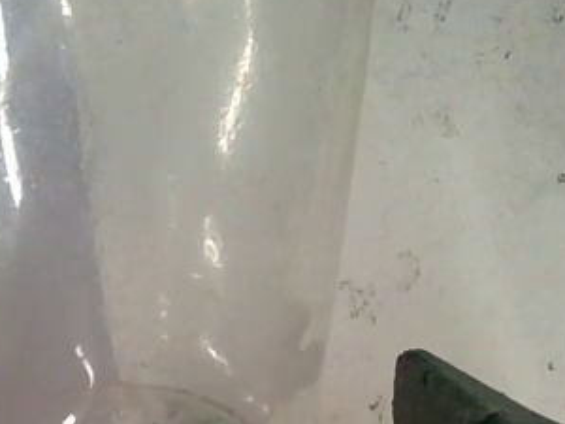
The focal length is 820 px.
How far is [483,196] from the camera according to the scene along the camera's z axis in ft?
1.499

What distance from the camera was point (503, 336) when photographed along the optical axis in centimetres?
44.8

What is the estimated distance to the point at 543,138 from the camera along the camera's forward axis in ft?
1.407

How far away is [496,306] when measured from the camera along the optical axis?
1.478 ft

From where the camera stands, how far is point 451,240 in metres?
0.473

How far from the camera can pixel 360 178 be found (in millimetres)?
528

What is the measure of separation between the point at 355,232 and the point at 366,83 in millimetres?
93

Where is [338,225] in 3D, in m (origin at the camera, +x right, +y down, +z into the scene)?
(0.034, 0.009, 0.542)

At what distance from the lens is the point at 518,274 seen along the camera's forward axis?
0.441 metres

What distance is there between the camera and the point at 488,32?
45.3 cm

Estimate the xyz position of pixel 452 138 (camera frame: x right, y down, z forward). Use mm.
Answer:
(93, -40, 473)

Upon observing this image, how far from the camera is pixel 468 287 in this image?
0.465m

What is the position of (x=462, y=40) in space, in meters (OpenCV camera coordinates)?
(0.095, -0.092, 0.466)
